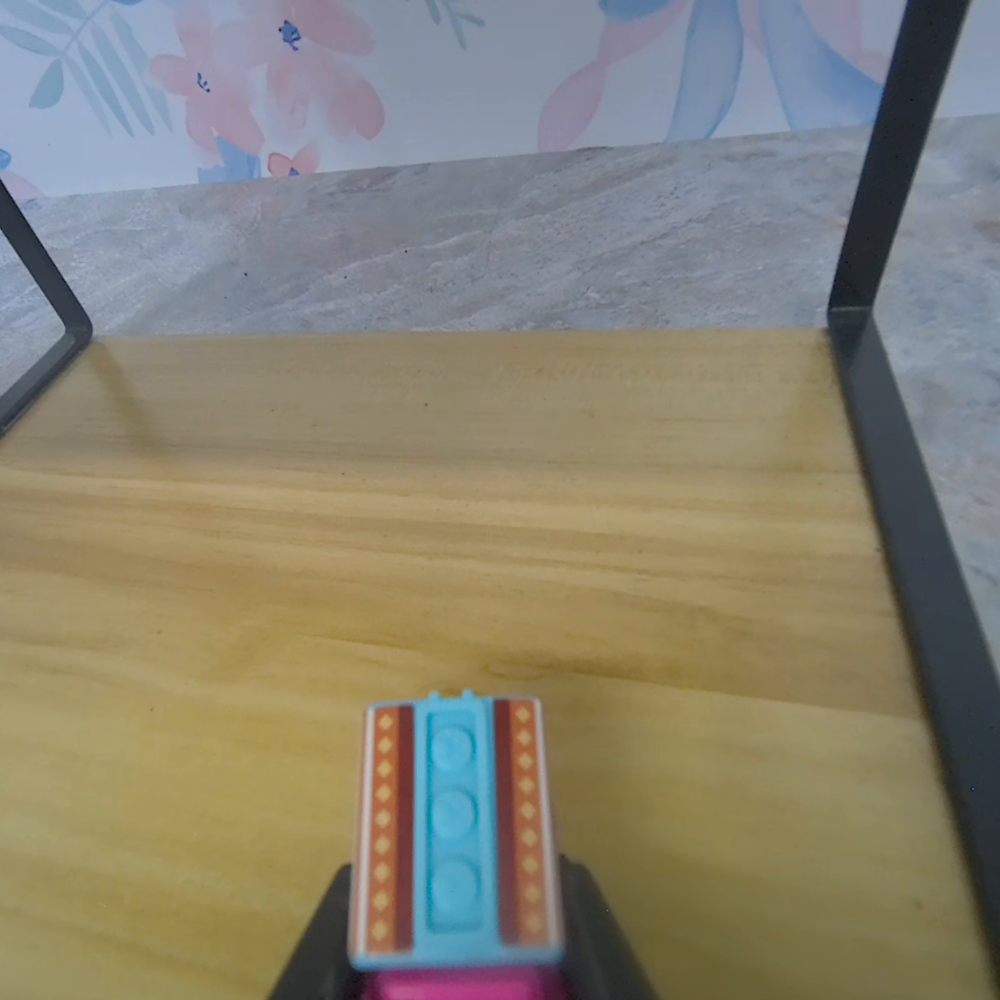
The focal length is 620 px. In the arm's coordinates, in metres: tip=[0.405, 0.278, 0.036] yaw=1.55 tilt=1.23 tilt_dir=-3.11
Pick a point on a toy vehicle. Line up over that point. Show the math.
Toy vehicle: pixel (462, 983)
Spot straight below the gripper: (453, 900)
Gap right in the image: about 0.004 m
Gap up in the image: about -0.014 m
Image right, in the arm's axes = (cos(yaw), sin(yaw)) = (cos(1.55), sin(1.55)) = (0.021, 1.000)
Image up, in the arm's axes = (-sin(yaw), cos(yaw)) = (-1.000, 0.021)
Move = gap right * image right + gap up * image up = 0.004 * (0.021, 1.000) + (-0.014) * (-1.000, 0.021) = (0.014, 0.004) m
Goal = tip + move = (0.405, 0.278) + (0.014, 0.004) = (0.419, 0.282) m
Distance to move = sqrt(0.014^2 + 0.004^2) = 0.015 m
Lined up before moving (within 0.02 m)? 0.015 < 0.02, so yes
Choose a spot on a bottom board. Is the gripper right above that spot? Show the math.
Bottom board: pixel (22, 807)
Spot straight below the gripper: (453, 900)
Gap right in the image: about -0.093 m
Gap up in the image: about 0.025 m
Image right, in the arm's axes = (cos(yaw), sin(yaw)) = (cos(1.55), sin(1.55)) = (0.021, 1.000)
Image up, in the arm's axes = (-sin(yaw), cos(yaw)) = (-1.000, 0.021)
Move = gap right * image right + gap up * image up = -0.093 * (0.021, 1.000) + 0.025 * (-1.000, 0.021) = (-0.027, -0.092) m
Goal = tip + move = (0.405, 0.278) + (-0.027, -0.092) = (0.378, 0.186) m
Distance to move = sqrt((-0.027)^2 + (-0.092)^2) = 0.096 m
Lined up (within 0.02 m)? 0.096 >= 0.02, so no
